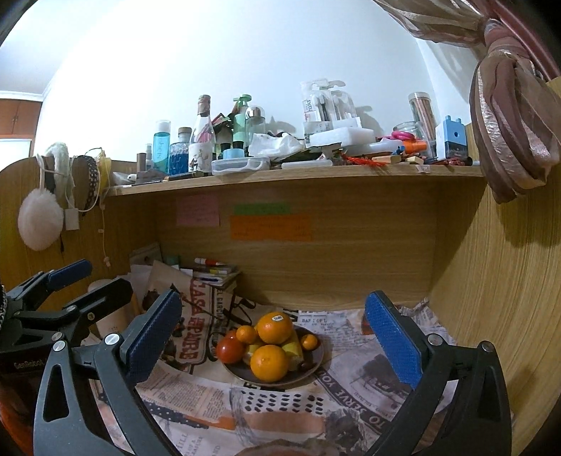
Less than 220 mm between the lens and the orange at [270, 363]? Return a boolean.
False
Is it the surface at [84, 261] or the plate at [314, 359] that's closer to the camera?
The surface at [84, 261].
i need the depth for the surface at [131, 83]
590 mm.
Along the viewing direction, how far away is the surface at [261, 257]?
550 mm.
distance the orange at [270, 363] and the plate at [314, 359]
100 mm.
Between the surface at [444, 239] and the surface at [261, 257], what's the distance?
446 mm.
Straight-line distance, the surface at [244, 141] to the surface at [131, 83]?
686 mm.
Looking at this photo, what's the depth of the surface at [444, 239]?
388 mm.
